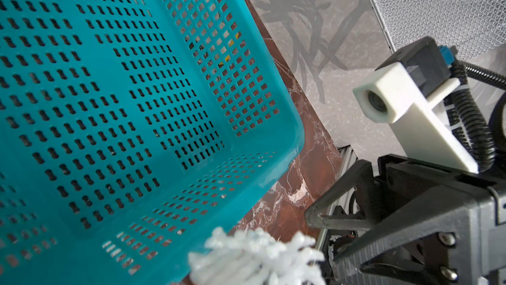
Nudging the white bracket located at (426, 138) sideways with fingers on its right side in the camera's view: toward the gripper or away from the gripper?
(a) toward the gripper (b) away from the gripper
a
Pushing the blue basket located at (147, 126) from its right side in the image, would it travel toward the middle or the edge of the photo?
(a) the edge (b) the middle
a
